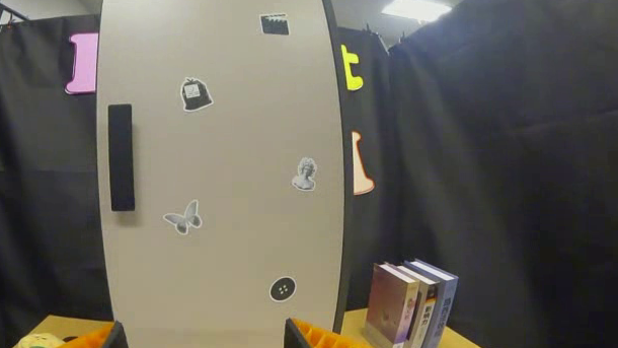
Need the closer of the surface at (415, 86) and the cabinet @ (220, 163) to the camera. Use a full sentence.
Of the surface at (415, 86) and the cabinet @ (220, 163), the lower depth value goes to the cabinet @ (220, 163).
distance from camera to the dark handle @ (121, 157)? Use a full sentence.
Along the camera's viewing axis, the dark handle @ (121, 157) is 31.9 cm out.
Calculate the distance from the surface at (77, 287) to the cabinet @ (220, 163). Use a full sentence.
As the crow flies, the surface at (77, 287) to the cabinet @ (220, 163) is 87.7 cm.
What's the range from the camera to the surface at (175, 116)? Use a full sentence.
From where the picture was taken, the surface at (175, 116) is about 36.0 cm away.
